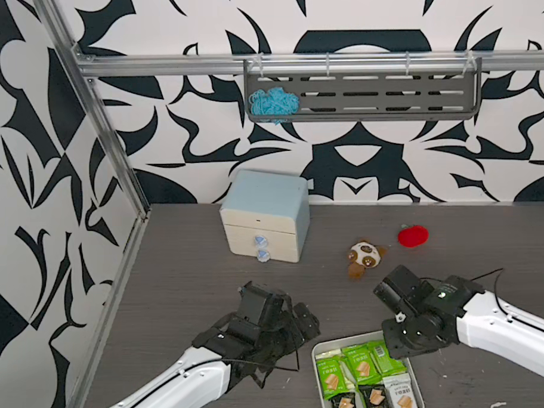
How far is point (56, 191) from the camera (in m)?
0.893
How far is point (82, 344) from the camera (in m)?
1.018
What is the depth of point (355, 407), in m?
0.853
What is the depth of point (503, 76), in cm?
98.5
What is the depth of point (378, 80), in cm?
95.0
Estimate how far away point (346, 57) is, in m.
0.926
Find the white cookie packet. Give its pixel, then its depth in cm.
(399, 389), 87.2 cm
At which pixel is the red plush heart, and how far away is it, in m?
(411, 237), 1.141 m
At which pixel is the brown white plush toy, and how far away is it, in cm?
(363, 254), 108.1 cm
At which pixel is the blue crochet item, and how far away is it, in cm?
(278, 105), 92.0 cm
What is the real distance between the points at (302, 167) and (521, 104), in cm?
54.3
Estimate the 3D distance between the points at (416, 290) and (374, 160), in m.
0.576
